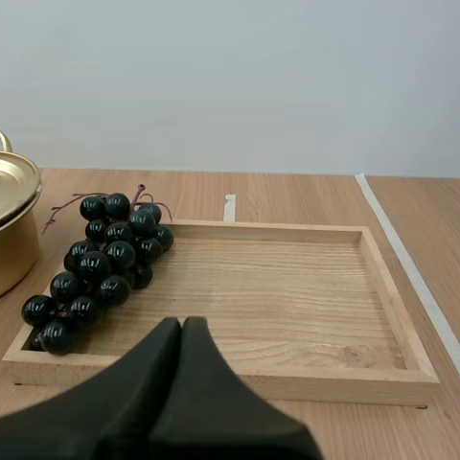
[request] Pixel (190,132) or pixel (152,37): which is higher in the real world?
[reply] Pixel (152,37).
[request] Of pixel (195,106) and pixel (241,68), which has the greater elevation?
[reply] Pixel (241,68).
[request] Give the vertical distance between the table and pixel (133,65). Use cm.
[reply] 12.7 cm.
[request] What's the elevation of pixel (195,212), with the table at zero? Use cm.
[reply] 0.0 cm.
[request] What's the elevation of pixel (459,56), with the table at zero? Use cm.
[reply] 14.3 cm.
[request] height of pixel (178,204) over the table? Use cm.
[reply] 0.0 cm.
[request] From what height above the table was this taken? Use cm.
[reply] 21.6 cm.
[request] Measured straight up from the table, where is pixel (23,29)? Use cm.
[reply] 16.2 cm.
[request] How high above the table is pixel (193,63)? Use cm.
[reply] 13.1 cm.
